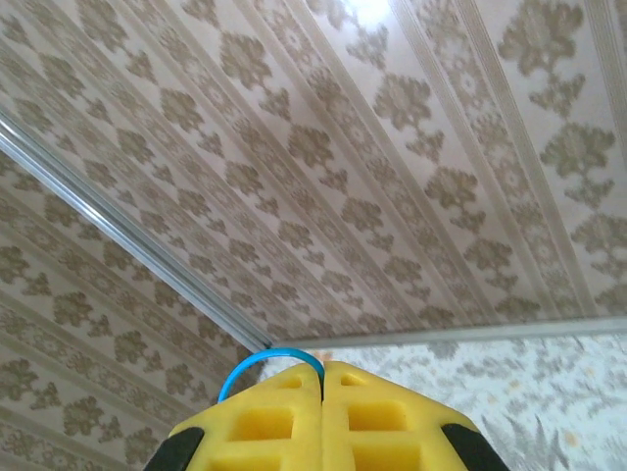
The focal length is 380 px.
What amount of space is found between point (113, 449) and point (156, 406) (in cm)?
10.4

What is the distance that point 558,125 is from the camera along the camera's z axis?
398mm

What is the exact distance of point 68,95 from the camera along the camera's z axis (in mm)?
592

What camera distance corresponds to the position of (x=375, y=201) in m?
0.556

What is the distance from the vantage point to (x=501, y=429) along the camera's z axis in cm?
53.9

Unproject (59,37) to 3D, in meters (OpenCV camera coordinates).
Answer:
(-0.352, -0.270, 0.518)

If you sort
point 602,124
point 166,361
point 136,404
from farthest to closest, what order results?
1. point 166,361
2. point 136,404
3. point 602,124

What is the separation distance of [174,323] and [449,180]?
67.5 centimetres

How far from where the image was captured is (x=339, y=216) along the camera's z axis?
1.976ft

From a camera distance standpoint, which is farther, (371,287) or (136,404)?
(136,404)

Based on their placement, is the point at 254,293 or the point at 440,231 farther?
the point at 254,293

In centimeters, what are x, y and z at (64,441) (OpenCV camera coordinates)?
(-44.0, 35.9, 66.0)

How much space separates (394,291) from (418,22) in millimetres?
456

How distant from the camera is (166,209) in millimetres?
736

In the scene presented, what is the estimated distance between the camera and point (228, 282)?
34.15 inches

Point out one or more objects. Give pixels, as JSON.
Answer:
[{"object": "blue cable", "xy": [236, 371]}]

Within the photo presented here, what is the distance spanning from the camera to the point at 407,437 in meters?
0.060

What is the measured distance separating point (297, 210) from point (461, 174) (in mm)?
261
